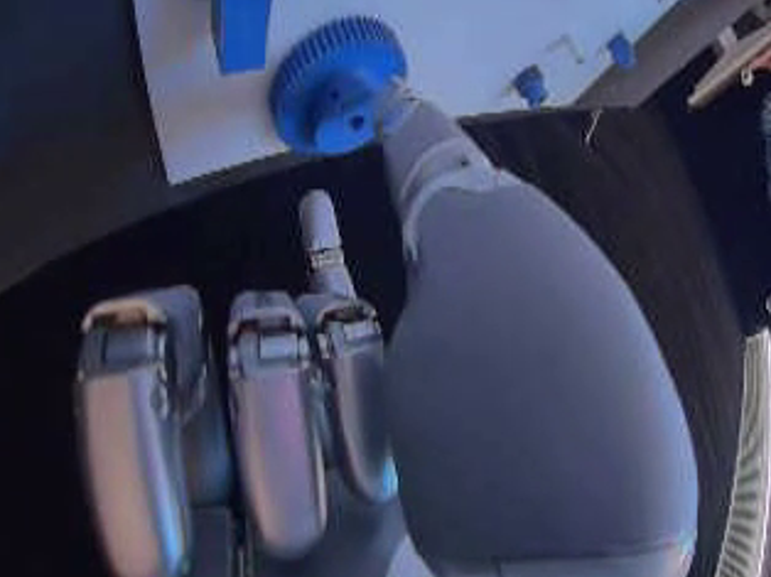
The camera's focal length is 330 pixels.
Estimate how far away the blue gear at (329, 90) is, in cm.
11.5
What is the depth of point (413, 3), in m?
0.120
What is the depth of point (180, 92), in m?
0.093
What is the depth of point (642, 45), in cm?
28.7
